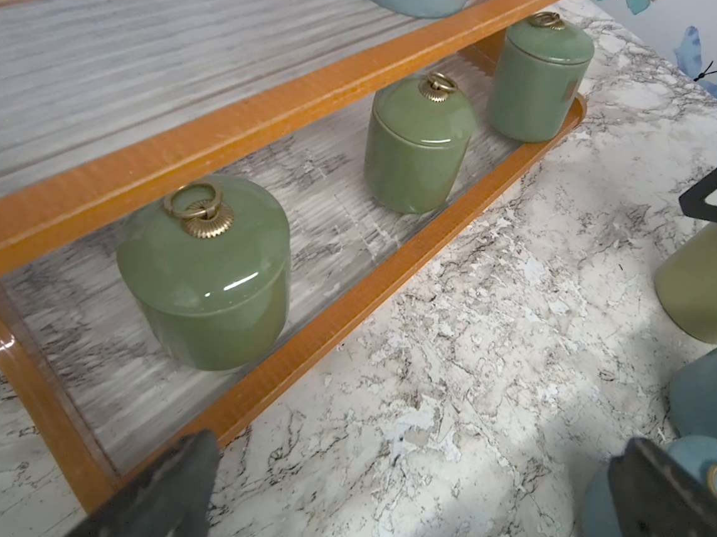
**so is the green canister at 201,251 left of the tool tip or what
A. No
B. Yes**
B. Yes

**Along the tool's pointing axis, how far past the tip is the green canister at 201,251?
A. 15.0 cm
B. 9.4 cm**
B. 9.4 cm

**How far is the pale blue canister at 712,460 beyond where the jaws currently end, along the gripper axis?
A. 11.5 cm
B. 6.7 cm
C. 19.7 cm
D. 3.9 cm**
B. 6.7 cm

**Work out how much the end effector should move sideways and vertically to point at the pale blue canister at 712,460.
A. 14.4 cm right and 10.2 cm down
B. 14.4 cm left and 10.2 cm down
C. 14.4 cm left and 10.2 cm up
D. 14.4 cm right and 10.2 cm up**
A. 14.4 cm right and 10.2 cm down

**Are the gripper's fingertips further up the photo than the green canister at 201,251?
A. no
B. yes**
A. no

